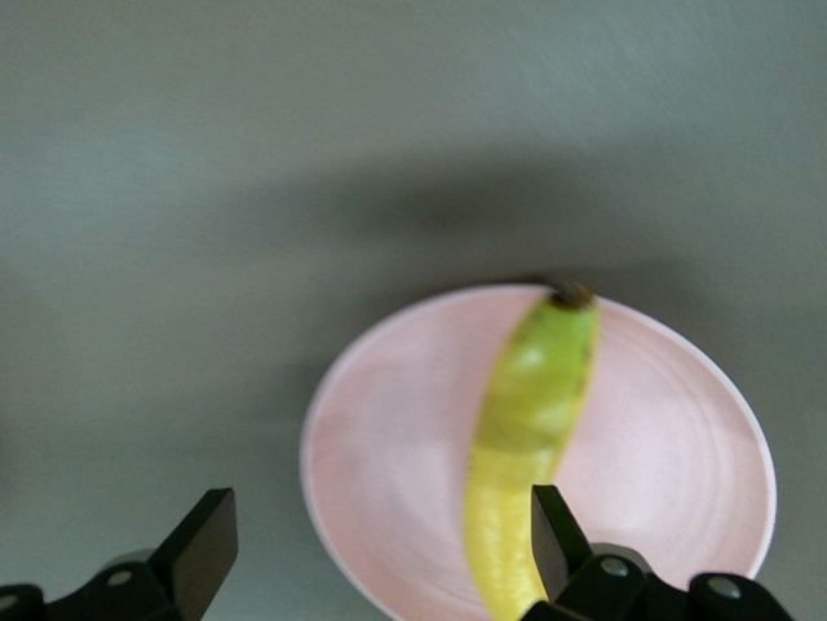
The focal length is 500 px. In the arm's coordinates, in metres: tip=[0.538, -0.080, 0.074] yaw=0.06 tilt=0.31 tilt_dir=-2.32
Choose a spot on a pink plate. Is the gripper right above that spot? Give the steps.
Pink plate: pixel (659, 453)
Spot straight below the gripper: (426, 392)
Gap right in the picture ≈ 0.104 m
Gap up in the picture ≈ -0.020 m
Picture right, in the arm's axes = (cos(yaw), sin(yaw)) = (cos(0.06), sin(0.06)) = (0.998, 0.060)
Picture up, in the arm's axes = (-sin(yaw), cos(yaw)) = (-0.060, 0.998)
Move = gap right × picture right + gap up × picture up = 0.104 × (0.998, 0.060) + (-0.020) × (-0.060, 0.998) = (0.105, -0.014) m
Goal = tip + move = (0.538, -0.080) + (0.105, -0.014) = (0.643, -0.094) m
Length of the move = √(0.105² + (-0.014)²) = 0.106 m
Lined up (within 0.02 m)? 0.106 ≥ 0.02, so no
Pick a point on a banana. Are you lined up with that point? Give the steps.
Banana: pixel (530, 440)
Spot straight below the gripper: (426, 392)
Gap right in the picture ≈ 0.047 m
Gap up in the picture ≈ 0.000 m
Picture right, in the arm's axes = (cos(yaw), sin(yaw)) = (cos(0.06), sin(0.06)) = (0.998, 0.060)
Picture up, in the arm's axes = (-sin(yaw), cos(yaw)) = (-0.060, 0.998)
Move = gap right × picture right + gap up × picture up = 0.047 × (0.998, 0.060) + 0.000 × (-0.060, 0.998) = (0.047, 0.003) m
Goal = tip + move = (0.538, -0.080) + (0.047, 0.003) = (0.585, -0.077) m
Length of the move = √(0.047² + 0.003²) = 0.047 m
Lined up (within 0.02 m)? 0.047 ≥ 0.02, so no
